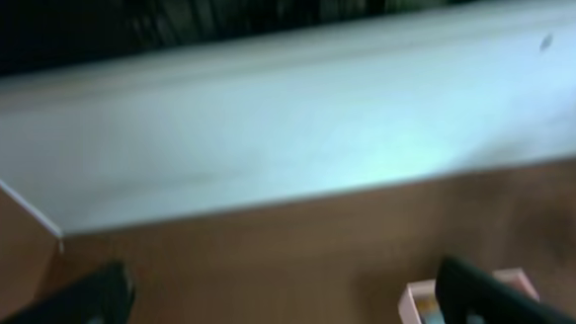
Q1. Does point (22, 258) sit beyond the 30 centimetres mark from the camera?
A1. yep

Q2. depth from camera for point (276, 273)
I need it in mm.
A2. about 658 millimetres

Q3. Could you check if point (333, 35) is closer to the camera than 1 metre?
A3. yep

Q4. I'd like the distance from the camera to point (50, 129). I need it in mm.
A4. about 557 millimetres

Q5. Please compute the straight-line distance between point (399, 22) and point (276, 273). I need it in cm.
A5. about 51.3 centimetres

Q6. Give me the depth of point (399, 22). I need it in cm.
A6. about 48.9 centimetres

